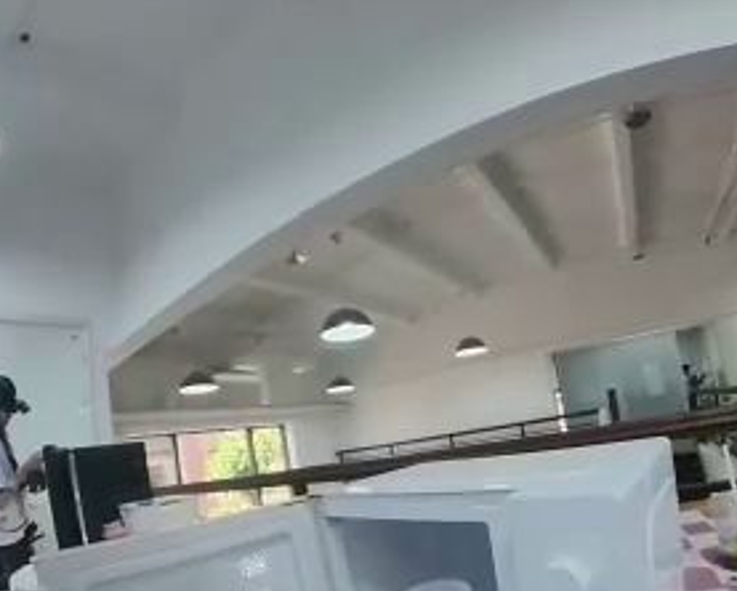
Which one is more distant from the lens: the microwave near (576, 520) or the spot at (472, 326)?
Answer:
The spot at (472, 326).
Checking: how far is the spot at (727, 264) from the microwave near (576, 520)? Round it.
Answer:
6.5 meters.
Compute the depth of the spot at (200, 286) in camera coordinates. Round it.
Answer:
2.6 meters.
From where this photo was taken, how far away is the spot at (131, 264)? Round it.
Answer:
3.3 meters.
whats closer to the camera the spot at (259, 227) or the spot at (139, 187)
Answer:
The spot at (259, 227).
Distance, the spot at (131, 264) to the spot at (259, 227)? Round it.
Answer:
1.8 meters.
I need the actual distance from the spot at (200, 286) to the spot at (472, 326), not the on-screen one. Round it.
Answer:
4.7 meters.
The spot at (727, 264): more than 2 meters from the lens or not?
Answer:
Yes.
